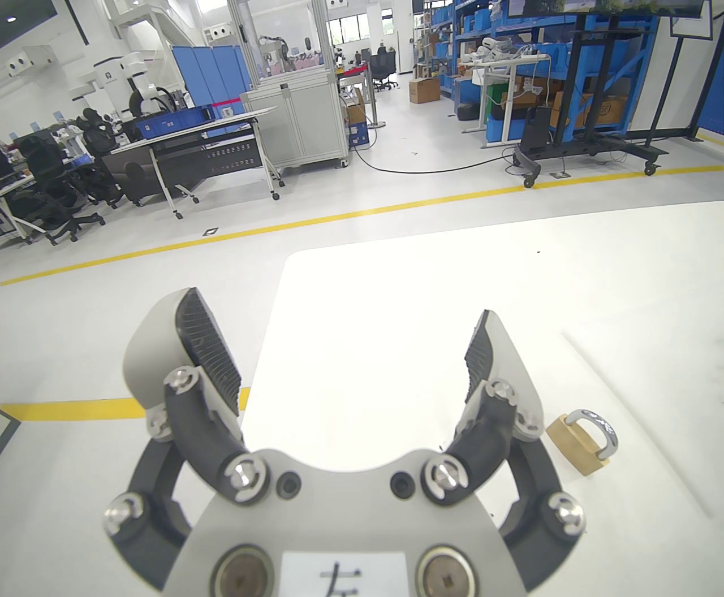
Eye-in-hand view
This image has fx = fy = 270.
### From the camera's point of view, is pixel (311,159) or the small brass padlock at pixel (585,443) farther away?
Pixel (311,159).

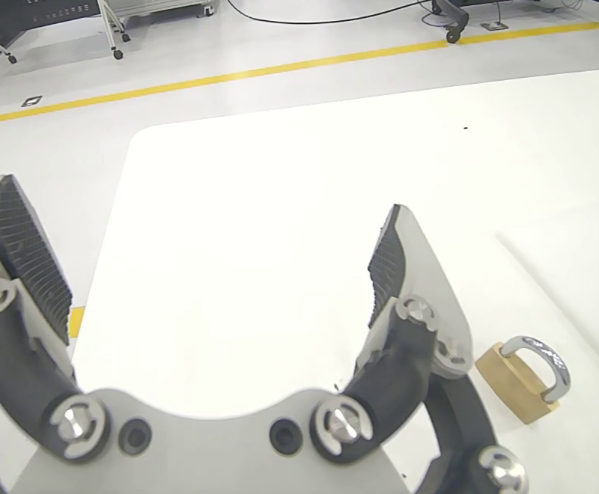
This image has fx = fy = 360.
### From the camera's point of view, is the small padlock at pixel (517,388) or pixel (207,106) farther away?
Pixel (207,106).

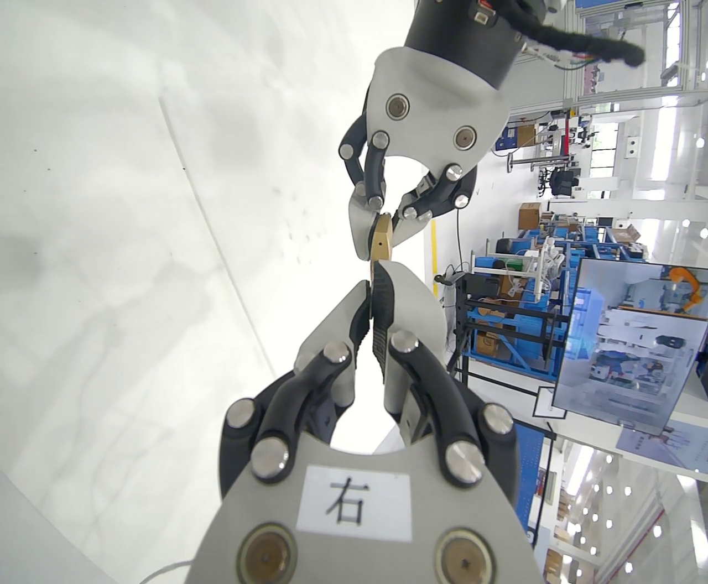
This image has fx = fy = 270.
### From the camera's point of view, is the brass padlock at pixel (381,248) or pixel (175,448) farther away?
Pixel (175,448).

